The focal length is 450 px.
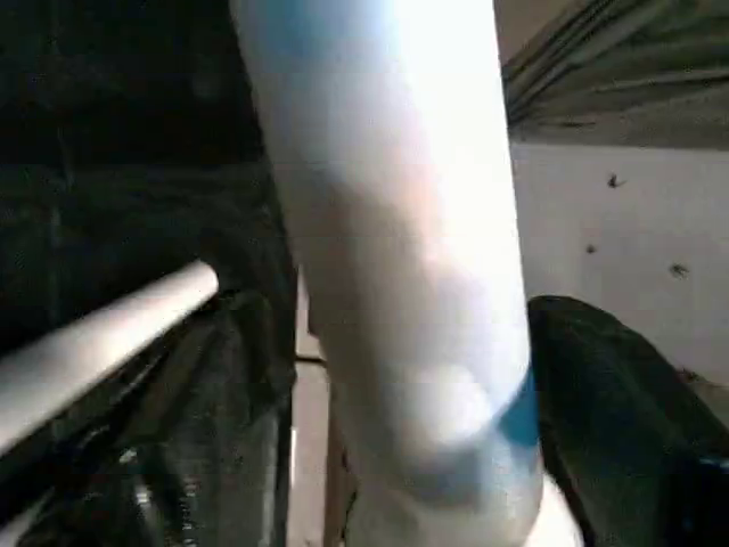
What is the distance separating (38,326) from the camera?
0.22 meters

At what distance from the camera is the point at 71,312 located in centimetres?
23.7

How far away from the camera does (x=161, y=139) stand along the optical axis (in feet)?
1.00

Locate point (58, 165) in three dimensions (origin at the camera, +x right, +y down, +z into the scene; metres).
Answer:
(-0.151, -0.055, 0.225)

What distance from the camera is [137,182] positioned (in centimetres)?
28.4

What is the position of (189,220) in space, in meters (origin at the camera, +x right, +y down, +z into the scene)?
(-0.130, -0.043, 0.344)

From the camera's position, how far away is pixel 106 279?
261mm

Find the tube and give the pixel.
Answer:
[387, 285]

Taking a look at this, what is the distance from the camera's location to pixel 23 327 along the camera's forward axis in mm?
210

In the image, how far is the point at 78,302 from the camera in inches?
9.49

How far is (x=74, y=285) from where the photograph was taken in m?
0.24
